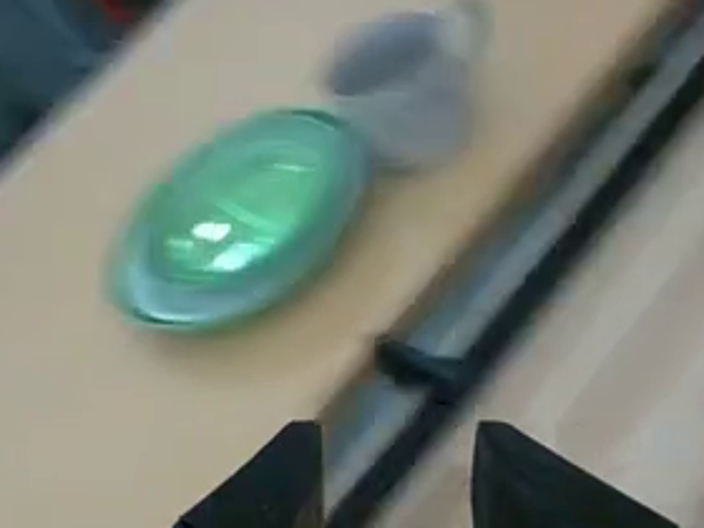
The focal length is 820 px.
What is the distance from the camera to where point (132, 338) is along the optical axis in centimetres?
71.0

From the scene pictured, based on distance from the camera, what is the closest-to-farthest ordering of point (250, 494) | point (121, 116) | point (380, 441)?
point (250, 494)
point (380, 441)
point (121, 116)

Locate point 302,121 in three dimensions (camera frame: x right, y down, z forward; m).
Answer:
(-0.043, -0.121, 0.710)

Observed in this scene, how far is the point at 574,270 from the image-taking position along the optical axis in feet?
1.752

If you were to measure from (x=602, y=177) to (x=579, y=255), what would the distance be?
5.8cm

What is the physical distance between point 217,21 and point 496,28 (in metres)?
0.440

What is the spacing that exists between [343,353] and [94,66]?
2843 millimetres

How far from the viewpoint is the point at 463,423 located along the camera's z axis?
1.625 ft

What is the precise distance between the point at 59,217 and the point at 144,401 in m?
0.362

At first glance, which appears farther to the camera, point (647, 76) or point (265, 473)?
point (647, 76)

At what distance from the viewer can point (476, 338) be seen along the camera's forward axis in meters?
0.515

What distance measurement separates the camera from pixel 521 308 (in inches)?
20.38

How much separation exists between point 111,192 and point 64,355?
22.8cm

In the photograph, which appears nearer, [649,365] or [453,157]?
[649,365]

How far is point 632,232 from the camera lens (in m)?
0.533

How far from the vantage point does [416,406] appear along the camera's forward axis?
49.7 centimetres

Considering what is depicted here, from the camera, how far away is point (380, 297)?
0.601 m

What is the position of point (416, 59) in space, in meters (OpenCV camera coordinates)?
(0.048, -0.155, 0.636)

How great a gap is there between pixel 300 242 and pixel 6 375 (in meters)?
0.354

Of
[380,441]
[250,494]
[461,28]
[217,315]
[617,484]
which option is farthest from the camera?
[461,28]

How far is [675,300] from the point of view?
487mm

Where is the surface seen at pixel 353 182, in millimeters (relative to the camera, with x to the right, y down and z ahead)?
(0, -63, 645)

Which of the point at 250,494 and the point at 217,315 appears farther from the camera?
the point at 217,315
